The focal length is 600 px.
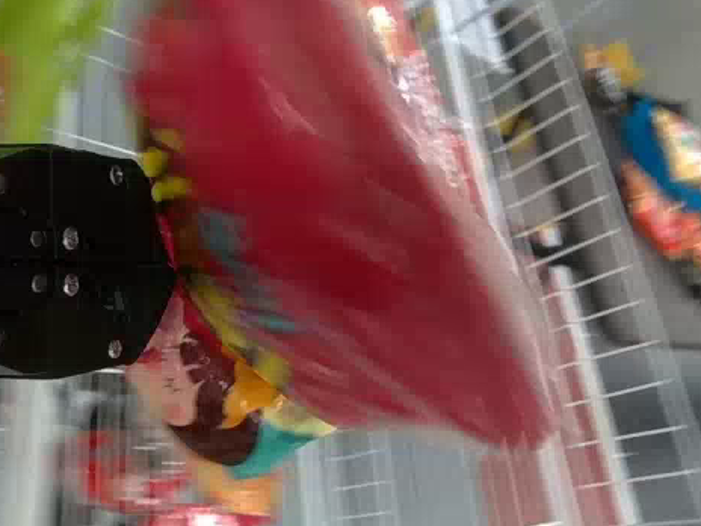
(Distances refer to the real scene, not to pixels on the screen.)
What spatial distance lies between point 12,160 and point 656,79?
73.90 inches

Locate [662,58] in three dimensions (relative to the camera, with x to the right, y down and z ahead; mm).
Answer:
(857, -565, 1588)

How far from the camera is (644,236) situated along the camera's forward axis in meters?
1.29

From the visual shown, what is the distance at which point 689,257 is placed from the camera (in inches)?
53.37

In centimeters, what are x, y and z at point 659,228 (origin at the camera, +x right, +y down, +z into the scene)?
(68.5, -7.6, 128.9)

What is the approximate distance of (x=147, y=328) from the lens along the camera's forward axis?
0.16 m

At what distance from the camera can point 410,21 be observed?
1.813ft

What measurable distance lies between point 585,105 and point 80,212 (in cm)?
142.7

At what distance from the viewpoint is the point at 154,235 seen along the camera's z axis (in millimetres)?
159

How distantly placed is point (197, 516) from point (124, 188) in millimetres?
498

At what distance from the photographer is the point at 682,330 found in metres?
1.24

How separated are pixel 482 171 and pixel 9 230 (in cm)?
43.8

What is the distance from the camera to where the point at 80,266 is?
0.14 meters

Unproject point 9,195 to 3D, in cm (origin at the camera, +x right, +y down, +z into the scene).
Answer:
(-6.6, -1.3, 11.8)

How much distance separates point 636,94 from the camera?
1.56 metres

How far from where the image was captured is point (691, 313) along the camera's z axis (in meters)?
1.30

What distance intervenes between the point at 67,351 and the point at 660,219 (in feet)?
4.58
